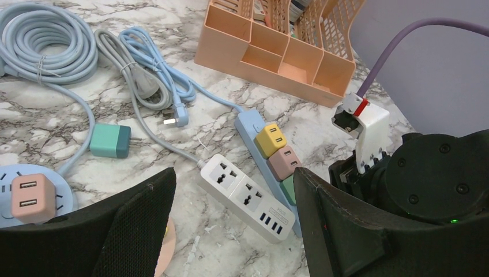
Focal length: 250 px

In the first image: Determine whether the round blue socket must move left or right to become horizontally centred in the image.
Right.
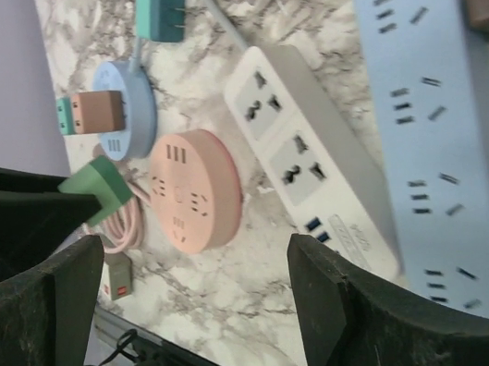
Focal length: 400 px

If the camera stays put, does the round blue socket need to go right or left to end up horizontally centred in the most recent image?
Right.
